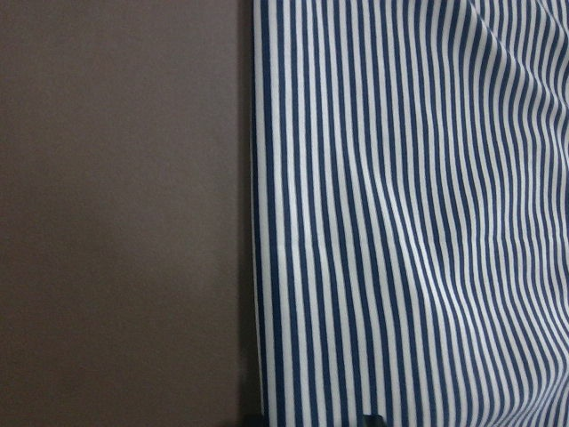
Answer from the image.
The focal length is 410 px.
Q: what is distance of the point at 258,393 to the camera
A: About 161mm
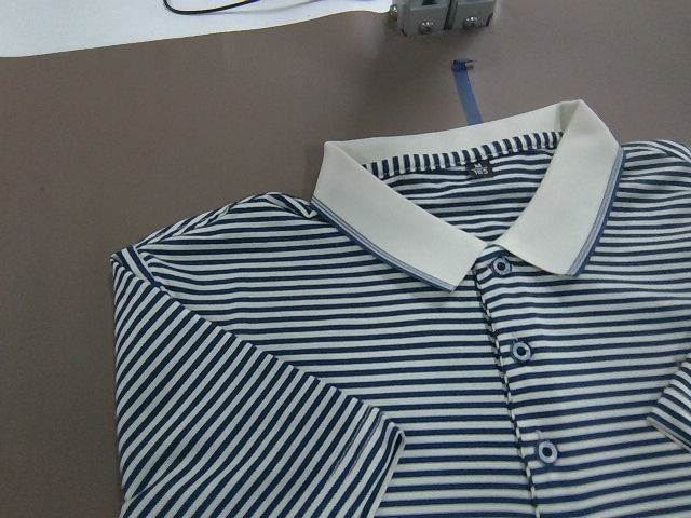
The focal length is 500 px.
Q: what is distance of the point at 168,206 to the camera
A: About 304mm
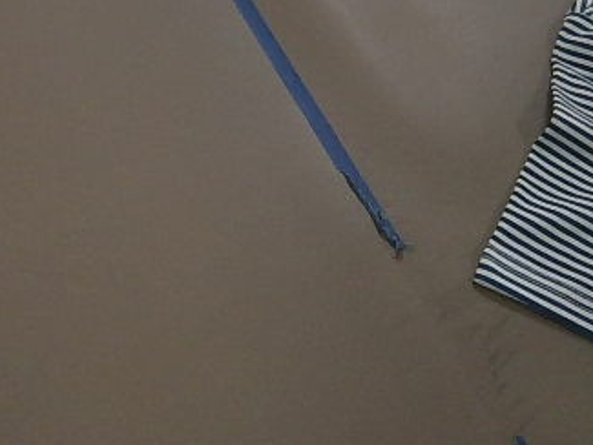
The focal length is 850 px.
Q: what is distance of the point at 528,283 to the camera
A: About 446mm
